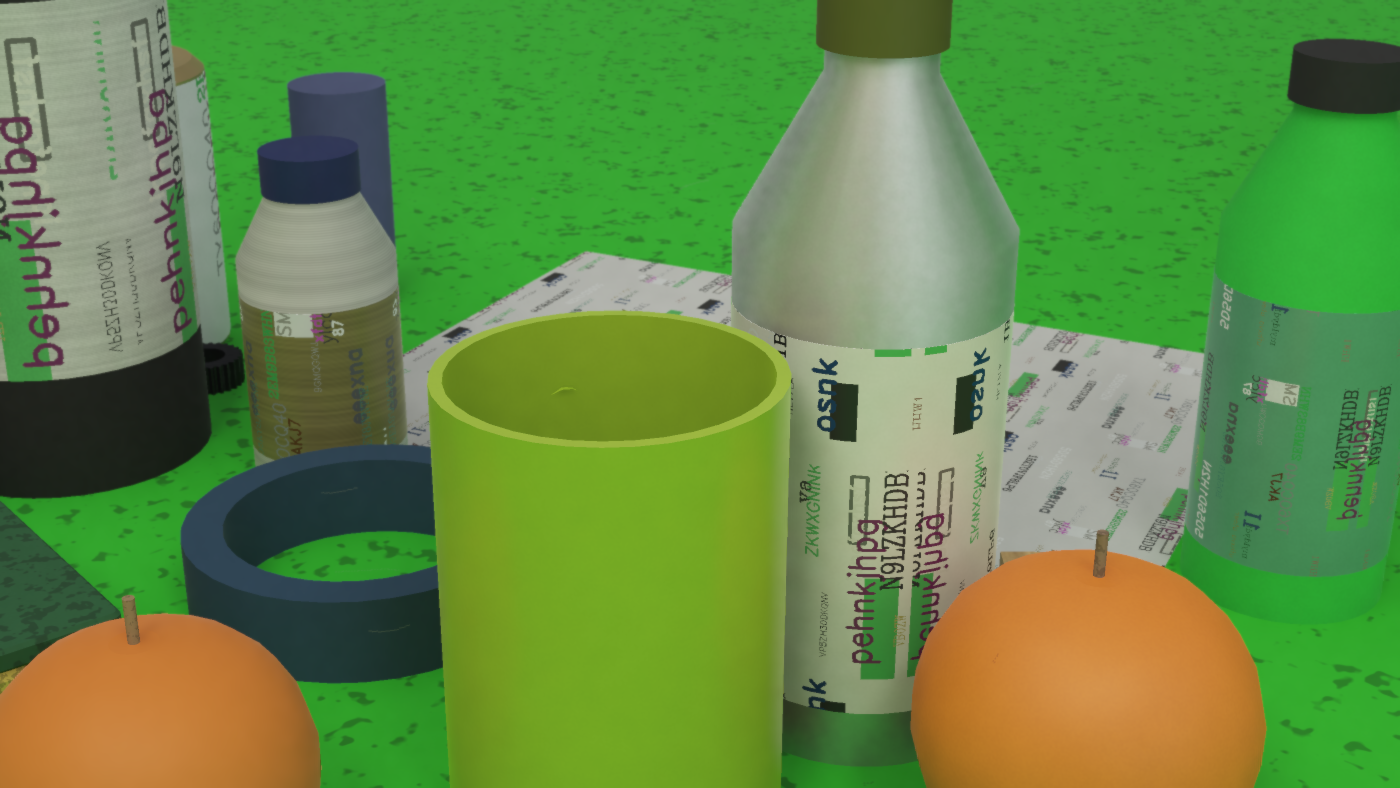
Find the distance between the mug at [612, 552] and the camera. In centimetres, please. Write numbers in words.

thirty-six centimetres

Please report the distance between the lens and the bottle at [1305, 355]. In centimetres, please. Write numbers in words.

forty-eight centimetres

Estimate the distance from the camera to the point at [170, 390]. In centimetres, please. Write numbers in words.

sixty centimetres

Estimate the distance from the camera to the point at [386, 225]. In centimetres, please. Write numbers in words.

seventy-four centimetres

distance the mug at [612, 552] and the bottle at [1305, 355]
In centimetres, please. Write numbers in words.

twenty-two centimetres

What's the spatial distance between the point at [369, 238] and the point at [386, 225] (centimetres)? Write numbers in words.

eighteen centimetres

